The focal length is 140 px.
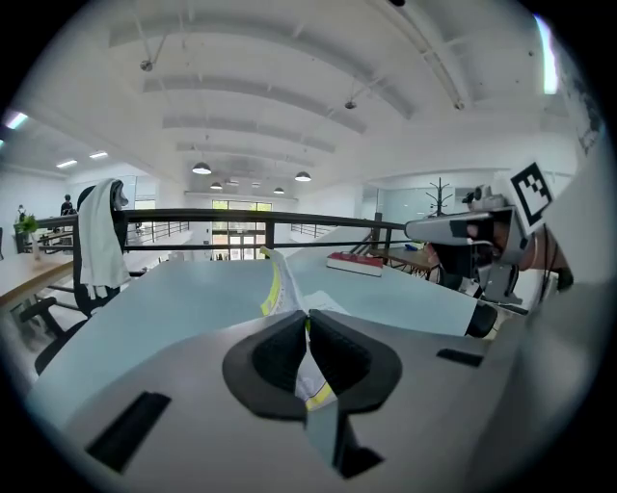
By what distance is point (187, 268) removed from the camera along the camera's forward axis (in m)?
0.549

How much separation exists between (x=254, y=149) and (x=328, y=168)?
278.8cm

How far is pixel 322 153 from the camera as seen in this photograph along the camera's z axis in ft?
16.092

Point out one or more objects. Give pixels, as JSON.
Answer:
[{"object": "yellow-edged cover", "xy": [274, 284]}]

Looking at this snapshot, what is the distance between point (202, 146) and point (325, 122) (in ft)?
12.966

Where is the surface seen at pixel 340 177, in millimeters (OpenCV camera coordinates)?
(1131, -2272, 4735)

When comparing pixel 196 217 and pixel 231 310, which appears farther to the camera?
pixel 196 217

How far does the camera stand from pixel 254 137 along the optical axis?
3818 millimetres

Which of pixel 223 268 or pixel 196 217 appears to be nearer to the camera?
pixel 223 268

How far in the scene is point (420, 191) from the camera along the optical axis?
3.622 m

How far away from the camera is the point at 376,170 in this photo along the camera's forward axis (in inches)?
141.71

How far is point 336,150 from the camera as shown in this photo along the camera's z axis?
4.697 m

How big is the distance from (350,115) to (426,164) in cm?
221.9

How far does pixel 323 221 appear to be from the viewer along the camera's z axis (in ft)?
3.728

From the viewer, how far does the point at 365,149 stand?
12.365 feet

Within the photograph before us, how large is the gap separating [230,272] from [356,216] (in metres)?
4.590

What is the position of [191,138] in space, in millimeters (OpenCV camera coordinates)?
(-3591, -3238, 3166)

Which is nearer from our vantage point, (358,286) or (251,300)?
(251,300)
